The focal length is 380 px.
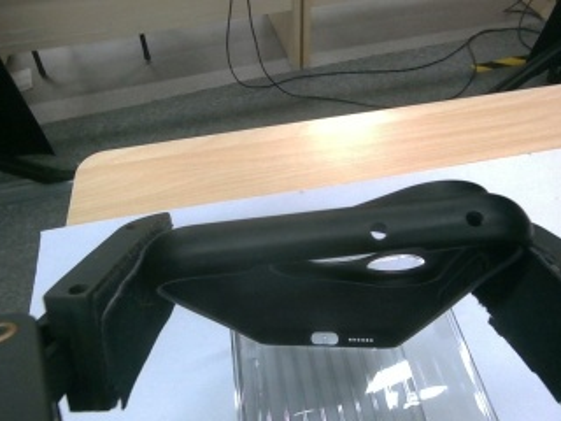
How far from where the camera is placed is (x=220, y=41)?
170.7cm

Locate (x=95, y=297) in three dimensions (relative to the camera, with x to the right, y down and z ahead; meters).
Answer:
(-0.031, 0.014, 0.064)

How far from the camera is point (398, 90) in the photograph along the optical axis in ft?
4.929

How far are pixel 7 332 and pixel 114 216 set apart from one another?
0.285 metres

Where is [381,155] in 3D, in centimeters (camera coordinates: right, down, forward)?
(9.5, -5.2, 35.8)

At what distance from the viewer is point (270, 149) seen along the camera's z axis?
367 millimetres

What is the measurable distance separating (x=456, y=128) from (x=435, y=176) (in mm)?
93

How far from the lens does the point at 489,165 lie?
1.035 feet

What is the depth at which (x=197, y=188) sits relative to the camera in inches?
13.50

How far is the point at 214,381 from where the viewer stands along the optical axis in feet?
0.749

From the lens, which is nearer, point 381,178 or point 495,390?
point 495,390

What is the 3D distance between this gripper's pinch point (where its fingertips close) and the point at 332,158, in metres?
0.253

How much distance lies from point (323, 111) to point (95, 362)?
1450 mm

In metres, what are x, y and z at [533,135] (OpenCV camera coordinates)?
(0.248, -0.073, 0.365)

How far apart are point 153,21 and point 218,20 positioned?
21.3 cm

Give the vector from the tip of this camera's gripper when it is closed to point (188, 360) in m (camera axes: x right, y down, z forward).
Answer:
(-0.069, 0.085, 0.123)

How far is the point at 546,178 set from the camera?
1.003 ft

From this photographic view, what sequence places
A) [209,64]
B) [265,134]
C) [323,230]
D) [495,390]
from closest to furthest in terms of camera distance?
[323,230] → [495,390] → [265,134] → [209,64]

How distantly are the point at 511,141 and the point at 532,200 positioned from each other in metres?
0.094

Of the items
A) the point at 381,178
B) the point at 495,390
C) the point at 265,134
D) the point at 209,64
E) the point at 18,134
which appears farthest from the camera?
the point at 209,64

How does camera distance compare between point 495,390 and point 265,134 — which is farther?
point 265,134

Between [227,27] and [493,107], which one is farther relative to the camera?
[227,27]

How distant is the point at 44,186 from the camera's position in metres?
1.270

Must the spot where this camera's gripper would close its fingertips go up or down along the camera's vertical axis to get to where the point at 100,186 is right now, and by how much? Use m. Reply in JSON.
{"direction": "up", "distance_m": 0.029}

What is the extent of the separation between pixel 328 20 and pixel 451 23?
57.1 cm

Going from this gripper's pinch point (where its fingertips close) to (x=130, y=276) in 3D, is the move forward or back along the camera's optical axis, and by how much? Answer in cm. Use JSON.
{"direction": "back", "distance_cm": 3.8}

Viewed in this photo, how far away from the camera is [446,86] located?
151.0 cm
